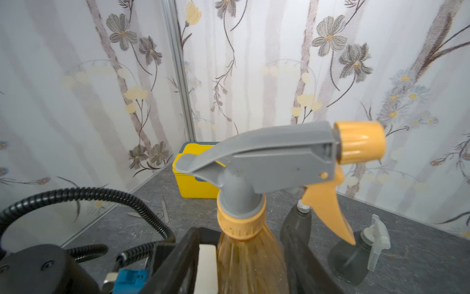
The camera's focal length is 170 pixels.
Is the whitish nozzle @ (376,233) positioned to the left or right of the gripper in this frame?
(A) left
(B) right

(B)

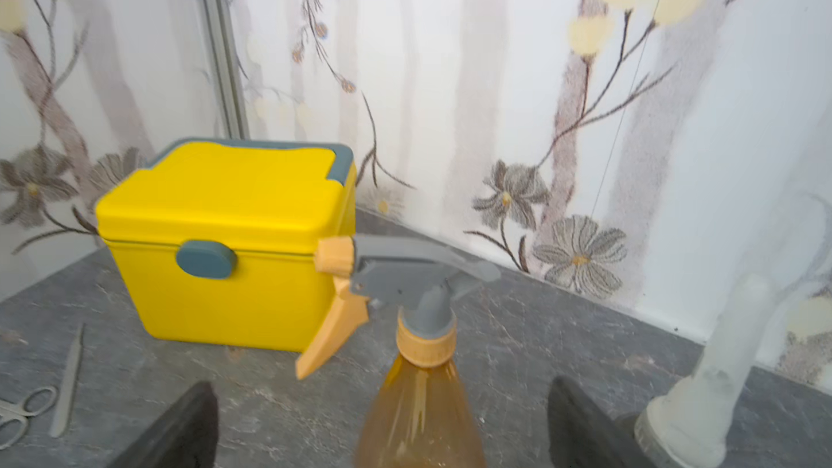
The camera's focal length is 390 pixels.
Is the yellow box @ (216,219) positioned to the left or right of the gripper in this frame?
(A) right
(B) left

(B)

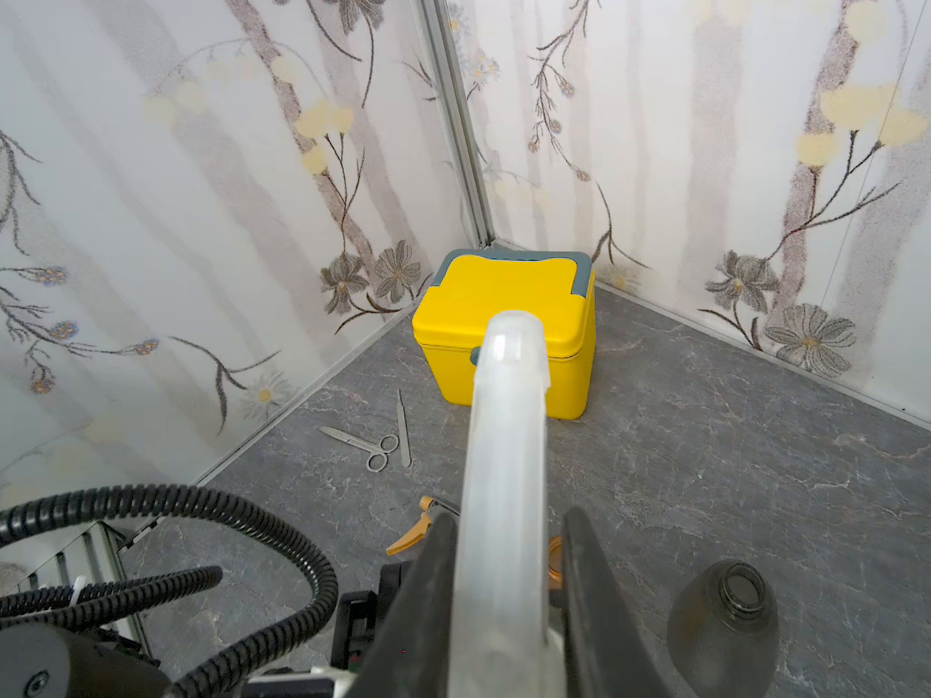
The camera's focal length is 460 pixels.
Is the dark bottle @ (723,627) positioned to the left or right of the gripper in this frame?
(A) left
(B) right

(B)

